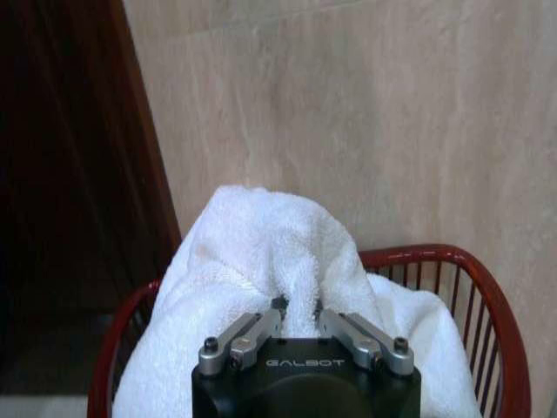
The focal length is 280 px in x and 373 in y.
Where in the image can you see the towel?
(265, 261)

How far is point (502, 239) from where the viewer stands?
30.6cm

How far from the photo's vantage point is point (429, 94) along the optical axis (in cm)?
26.6

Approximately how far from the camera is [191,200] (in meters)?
0.34

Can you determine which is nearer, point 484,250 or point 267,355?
point 267,355

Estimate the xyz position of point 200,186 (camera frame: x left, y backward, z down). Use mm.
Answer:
(93, -327, -24)

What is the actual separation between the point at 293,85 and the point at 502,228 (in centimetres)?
24.9

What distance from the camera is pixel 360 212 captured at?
1.028 ft

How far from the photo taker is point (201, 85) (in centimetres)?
28.6

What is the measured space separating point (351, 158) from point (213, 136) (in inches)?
5.77

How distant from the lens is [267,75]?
276 mm

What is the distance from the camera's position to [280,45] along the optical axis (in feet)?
0.87

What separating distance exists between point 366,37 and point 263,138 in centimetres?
12.1

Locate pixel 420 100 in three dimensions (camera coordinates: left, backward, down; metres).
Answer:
(-0.133, -0.269, -0.081)

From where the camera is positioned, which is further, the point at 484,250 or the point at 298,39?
the point at 484,250

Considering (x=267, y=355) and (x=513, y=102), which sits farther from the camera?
(x=513, y=102)

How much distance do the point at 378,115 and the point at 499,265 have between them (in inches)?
7.74

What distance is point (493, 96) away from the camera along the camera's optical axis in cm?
26.0
